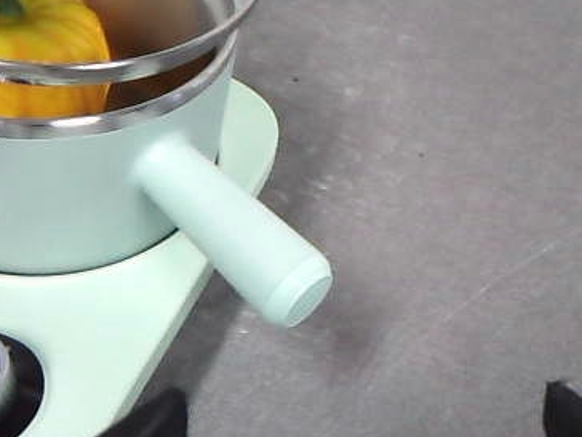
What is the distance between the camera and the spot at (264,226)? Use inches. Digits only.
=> 10.3
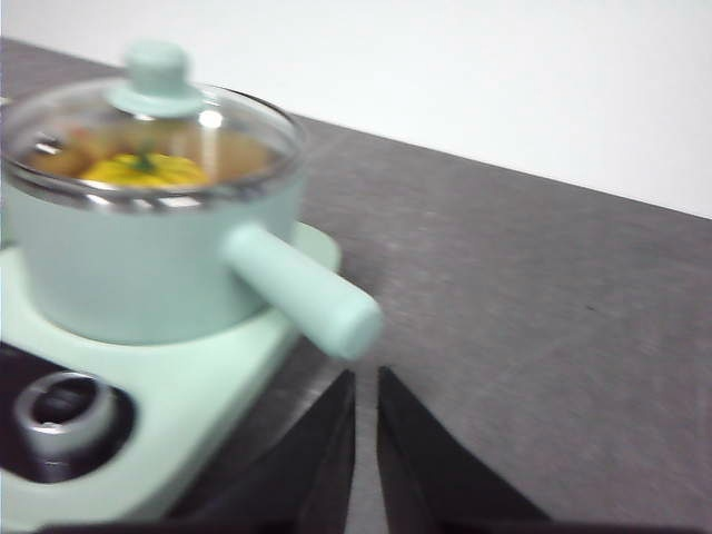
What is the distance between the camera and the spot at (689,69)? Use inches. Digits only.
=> 22.8
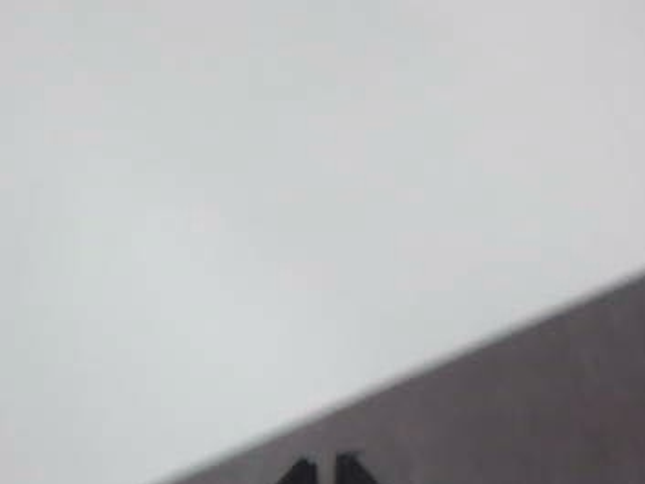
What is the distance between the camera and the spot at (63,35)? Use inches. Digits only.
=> 28.5
